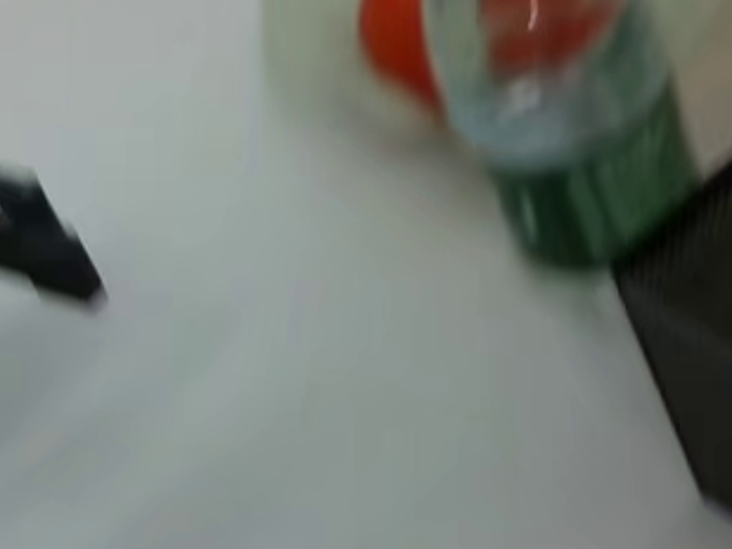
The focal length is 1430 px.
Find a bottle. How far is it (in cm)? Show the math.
Pixel: (555, 74)
Edge pixels: (435, 63), (648, 8)
Span in pixels = √((648 − 435)² + (63 − 8)²) = 220 px
True span ≈ 5.5 cm
Depth = focal length × true span ÷ span in pixels = 1430 × 5.5 ÷ 220 = 35.8 cm
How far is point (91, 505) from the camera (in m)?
0.505
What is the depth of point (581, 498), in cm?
42.0
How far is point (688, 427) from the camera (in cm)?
37.3
